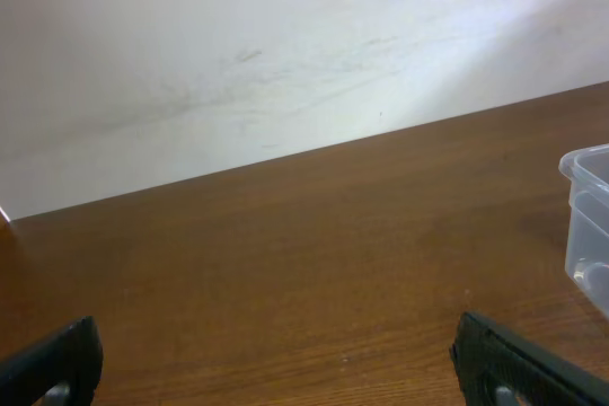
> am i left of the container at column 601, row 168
yes
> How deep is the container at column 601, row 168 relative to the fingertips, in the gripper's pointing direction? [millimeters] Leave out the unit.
170
